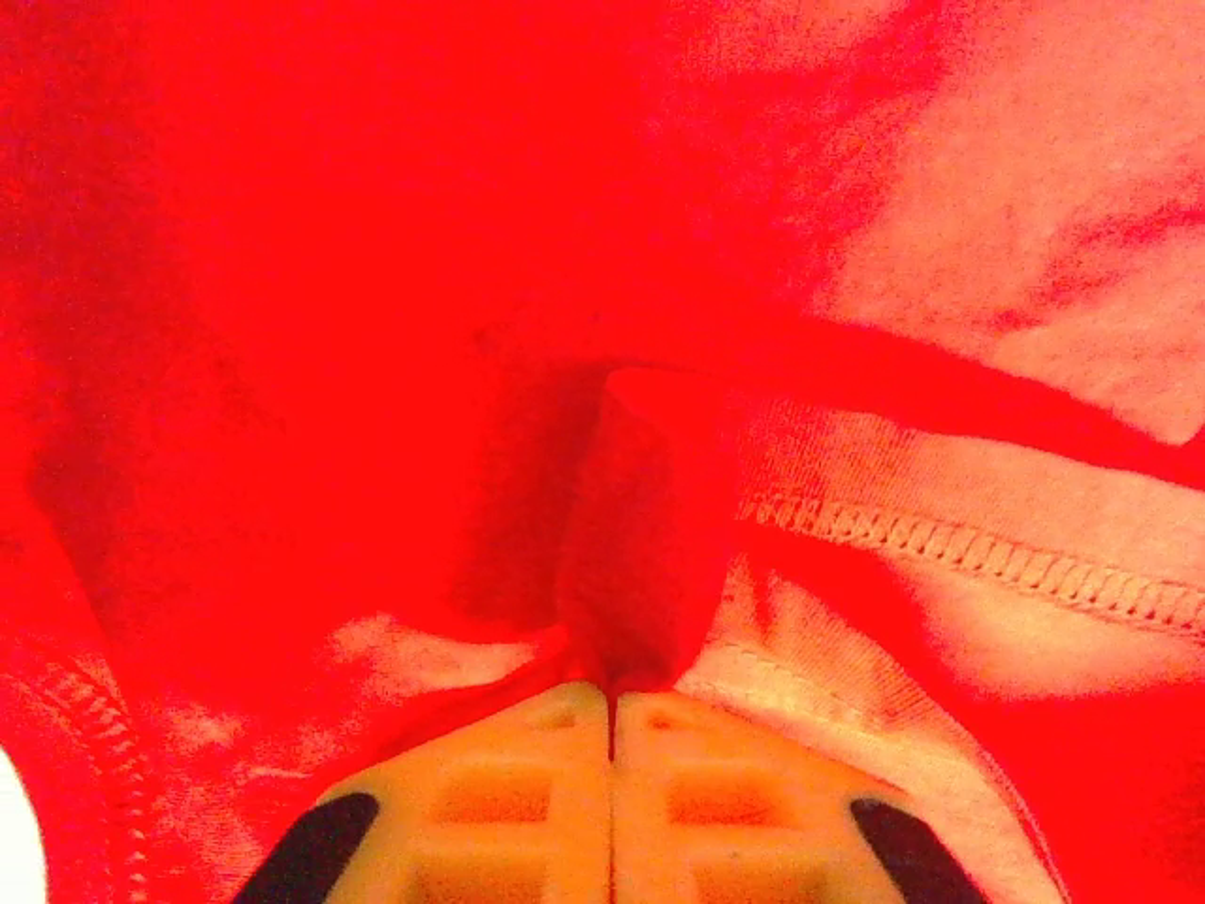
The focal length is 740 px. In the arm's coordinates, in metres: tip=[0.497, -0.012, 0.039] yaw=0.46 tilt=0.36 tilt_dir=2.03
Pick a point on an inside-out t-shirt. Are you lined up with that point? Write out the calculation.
Inside-out t-shirt: at (641, 547)
Spot straight below the gripper: (613, 658)
Error right in the image ≈ 0.003 m
Error up in the image ≈ 0.022 m
Image right, in the arm's axes = (cos(yaw), sin(yaw)) = (cos(0.46), sin(0.46)) = (0.896, 0.444)
Image up, in the arm's axes = (-sin(yaw), cos(yaw)) = (-0.444, 0.896)
Move = error right × image right + error up × image up = 0.003 × (0.896, 0.444) + 0.022 × (-0.444, 0.896) = (-0.007, 0.021) m
New position = tip + move = (0.497, -0.012) + (-0.007, 0.021) = (0.490, 0.009) m
Distance to move = √((-0.007)² + 0.021²) = 0.022 m
Lined up (within 0.02 m)? 0.022 ≥ 0.02, so no
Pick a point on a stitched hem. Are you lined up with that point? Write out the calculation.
Stitched hem: at (942, 547)
Spot straight below the gripper: (613, 658)
Error right in the image ≈ 0.044 m
Error up in the image ≈ 0.022 m
Image right, in the arm's axes = (cos(yaw), sin(yaw)) = (cos(0.46), sin(0.46)) = (0.896, 0.444)
Image up, in the arm's axes = (-sin(yaw), cos(yaw)) = (-0.444, 0.896)
Move = error right × image right + error up × image up = 0.044 × (0.896, 0.444) + 0.022 × (-0.444, 0.896) = (0.030, 0.039) m
New position = tip + move = (0.497, -0.012) + (0.030, 0.039) = (0.527, 0.027) m
Distance to move = √(0.030² + 0.039²) = 0.049 m
Lined up (within 0.02 m)? 0.049 ≥ 0.02, so no
